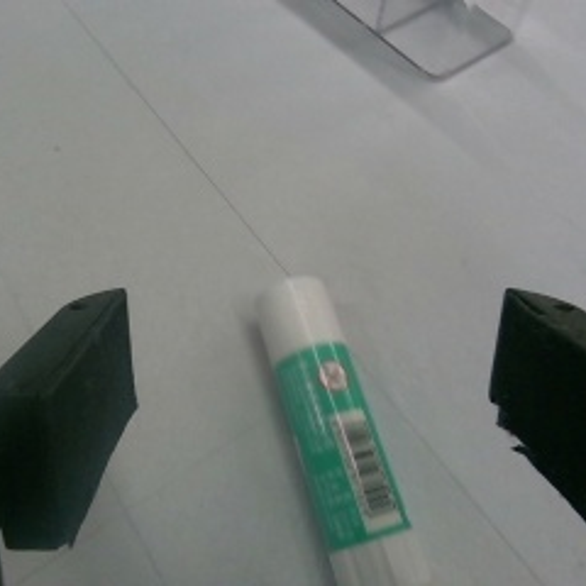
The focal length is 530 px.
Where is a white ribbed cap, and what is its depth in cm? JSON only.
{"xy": [296, 311], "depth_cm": 17.1}
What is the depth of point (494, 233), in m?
0.215
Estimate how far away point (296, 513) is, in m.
0.167
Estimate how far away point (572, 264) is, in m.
0.208
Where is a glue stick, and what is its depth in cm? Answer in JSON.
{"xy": [374, 553], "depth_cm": 13.9}
